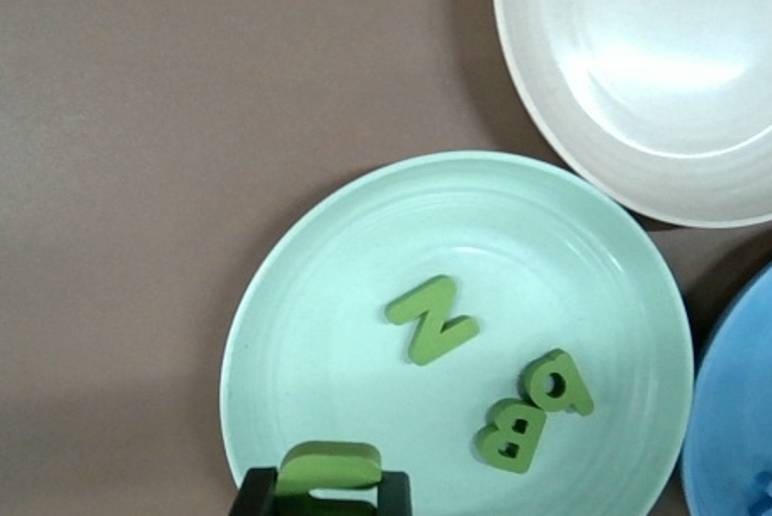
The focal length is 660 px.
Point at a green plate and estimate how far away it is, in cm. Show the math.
Pixel: (553, 266)
Endpoints: (259, 269), (683, 437)
Span in pixels = √((683 - 259)² + (437 - 269)²) = 456 px
Actual span ≈ 19.4 cm
Distance = focal length · actual span / span in pixels = 660 · 19.4 / 456 = 28.1 cm
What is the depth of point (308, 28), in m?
0.27
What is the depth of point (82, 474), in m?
0.28
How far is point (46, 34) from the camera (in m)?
0.26
